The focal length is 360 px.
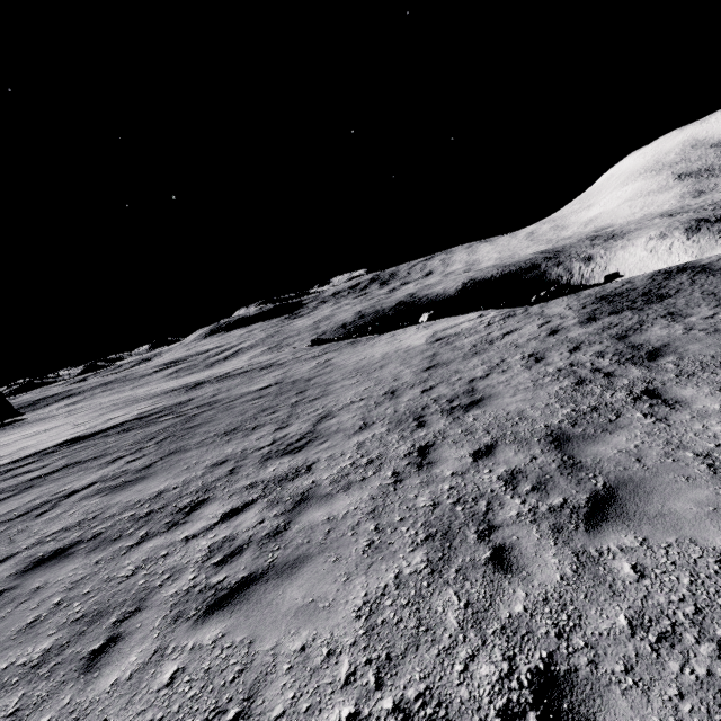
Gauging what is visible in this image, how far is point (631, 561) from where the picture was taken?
322 cm

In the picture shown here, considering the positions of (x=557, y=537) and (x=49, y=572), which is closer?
(x=557, y=537)

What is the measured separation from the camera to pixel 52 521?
710 cm

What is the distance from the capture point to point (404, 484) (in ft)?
17.7

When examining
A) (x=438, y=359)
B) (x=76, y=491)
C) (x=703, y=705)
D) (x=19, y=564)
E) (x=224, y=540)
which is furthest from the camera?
(x=438, y=359)

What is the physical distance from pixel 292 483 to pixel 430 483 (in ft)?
8.24

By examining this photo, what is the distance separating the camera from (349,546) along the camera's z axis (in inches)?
170

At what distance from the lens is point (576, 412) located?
6.43 m

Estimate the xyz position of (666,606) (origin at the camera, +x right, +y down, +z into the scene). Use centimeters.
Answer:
(234, 188, 276)

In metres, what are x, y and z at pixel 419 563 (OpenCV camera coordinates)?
(0.62, 2.14, 3.79)

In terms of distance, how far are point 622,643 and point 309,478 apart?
474 cm

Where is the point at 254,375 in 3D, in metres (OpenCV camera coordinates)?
(-6.29, 0.90, 21.30)

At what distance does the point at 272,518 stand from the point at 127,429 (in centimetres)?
1193

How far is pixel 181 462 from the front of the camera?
28.9ft

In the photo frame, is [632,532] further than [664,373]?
No

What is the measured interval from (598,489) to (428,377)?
6766 millimetres

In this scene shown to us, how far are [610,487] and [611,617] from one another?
6.28ft

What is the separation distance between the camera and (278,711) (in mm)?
2654

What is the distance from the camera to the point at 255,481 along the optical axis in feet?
22.5

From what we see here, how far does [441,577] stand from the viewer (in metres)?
3.54

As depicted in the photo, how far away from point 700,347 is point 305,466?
8578 mm

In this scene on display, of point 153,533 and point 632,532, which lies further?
point 153,533

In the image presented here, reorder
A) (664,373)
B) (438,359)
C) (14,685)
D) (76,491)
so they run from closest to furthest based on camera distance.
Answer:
(14,685) → (664,373) → (76,491) → (438,359)
